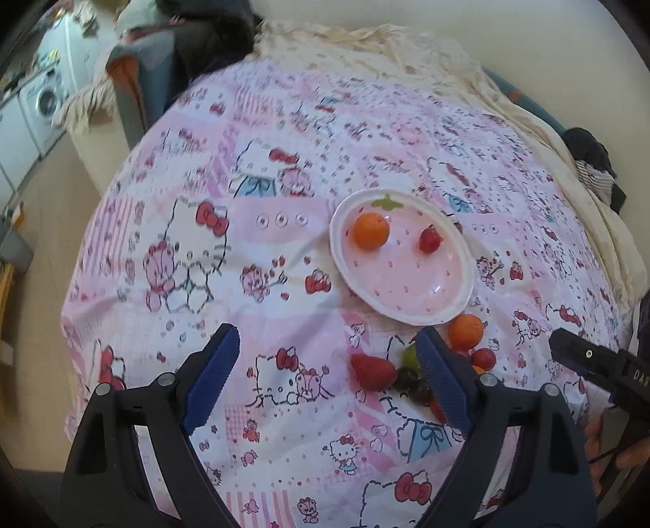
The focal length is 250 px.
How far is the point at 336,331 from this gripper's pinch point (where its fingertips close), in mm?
113

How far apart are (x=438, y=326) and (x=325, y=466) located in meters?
0.194

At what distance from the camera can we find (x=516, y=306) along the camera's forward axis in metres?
0.293

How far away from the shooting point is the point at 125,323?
17.5cm

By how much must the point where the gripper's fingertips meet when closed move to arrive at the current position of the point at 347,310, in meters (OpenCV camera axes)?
(0.022, 0.016, 0.123)

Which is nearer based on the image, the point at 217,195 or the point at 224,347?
the point at 224,347

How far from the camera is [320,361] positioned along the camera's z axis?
21.7cm

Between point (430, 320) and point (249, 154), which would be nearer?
point (430, 320)

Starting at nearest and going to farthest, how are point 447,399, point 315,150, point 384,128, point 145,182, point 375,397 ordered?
point 447,399 → point 375,397 → point 145,182 → point 315,150 → point 384,128

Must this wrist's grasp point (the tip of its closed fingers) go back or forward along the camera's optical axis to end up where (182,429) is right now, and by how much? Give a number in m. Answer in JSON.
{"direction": "back", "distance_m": 0.081}

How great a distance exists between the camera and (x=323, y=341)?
22.8cm

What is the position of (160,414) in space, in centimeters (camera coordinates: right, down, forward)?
(-4.9, 4.5, 5.1)

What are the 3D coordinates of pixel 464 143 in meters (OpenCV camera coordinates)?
(0.346, -0.293, 0.508)

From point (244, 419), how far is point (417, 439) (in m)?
0.156

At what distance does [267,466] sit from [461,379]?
0.184 metres

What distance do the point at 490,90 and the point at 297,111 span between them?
1.115 meters

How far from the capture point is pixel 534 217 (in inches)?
16.06

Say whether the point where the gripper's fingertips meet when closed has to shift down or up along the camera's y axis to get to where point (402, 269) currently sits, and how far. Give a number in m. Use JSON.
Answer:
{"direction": "up", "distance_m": 0.024}

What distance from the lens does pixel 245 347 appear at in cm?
20.1

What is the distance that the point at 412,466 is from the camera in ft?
0.516

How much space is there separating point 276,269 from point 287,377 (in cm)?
11.5

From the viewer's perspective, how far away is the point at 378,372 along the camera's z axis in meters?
0.207

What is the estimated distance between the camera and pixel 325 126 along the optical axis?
425mm

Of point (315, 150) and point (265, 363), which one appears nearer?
point (265, 363)

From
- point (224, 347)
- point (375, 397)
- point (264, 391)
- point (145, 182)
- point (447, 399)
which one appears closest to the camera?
point (447, 399)

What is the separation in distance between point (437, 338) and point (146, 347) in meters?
0.217

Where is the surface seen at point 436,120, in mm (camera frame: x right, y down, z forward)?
(289, -370, 537)
